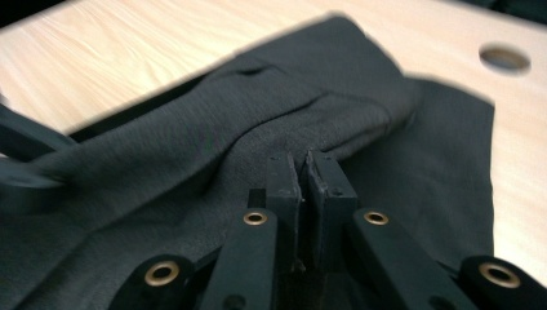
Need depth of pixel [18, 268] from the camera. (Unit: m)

0.168 m.

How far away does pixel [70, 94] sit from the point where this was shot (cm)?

31.4 cm.

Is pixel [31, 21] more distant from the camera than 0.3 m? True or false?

True.

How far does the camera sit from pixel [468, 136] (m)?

0.237 m.

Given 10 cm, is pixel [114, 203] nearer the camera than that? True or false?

False.

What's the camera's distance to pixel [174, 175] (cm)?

17.5 cm.

